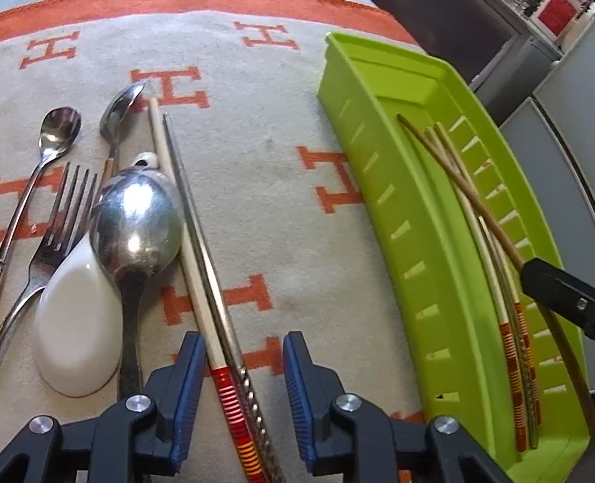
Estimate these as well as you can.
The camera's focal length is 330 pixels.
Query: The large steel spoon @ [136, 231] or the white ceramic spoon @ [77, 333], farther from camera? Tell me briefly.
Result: My answer is the large steel spoon.
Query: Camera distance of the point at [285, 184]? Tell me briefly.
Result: About 17.1 centimetres.
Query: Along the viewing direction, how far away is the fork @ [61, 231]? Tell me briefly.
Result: Around 12.1 centimetres.
